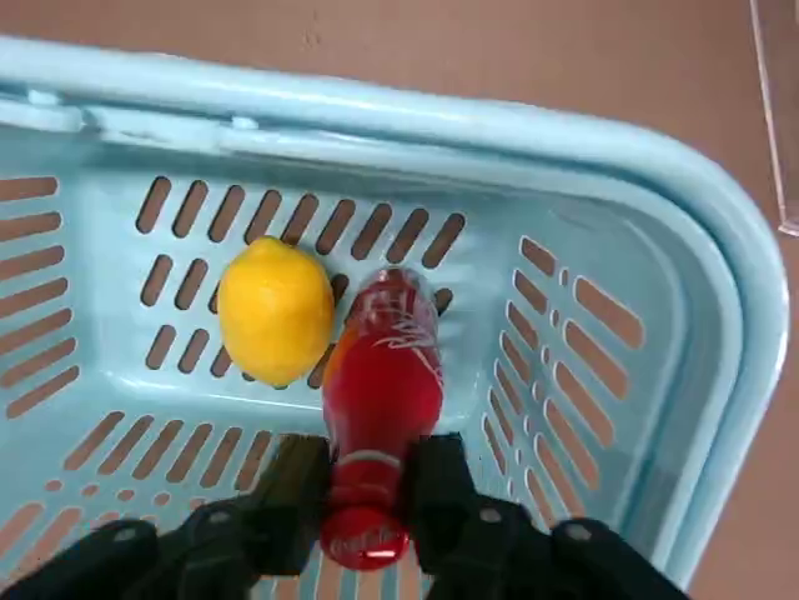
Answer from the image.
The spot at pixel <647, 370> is 0.156m above the work surface.
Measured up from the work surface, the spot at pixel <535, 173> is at 0.179m.
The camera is 0.290m above the work surface.
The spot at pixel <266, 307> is 0.061m above the work surface.
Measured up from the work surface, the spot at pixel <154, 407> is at 0.018m.
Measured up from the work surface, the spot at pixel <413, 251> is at 0.000m.
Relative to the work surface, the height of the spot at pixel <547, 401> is 0.096m.
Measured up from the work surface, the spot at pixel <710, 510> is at 0.181m.
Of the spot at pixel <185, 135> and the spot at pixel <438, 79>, the spot at pixel <438, 79> is lower.
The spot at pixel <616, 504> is 0.162m above the work surface.
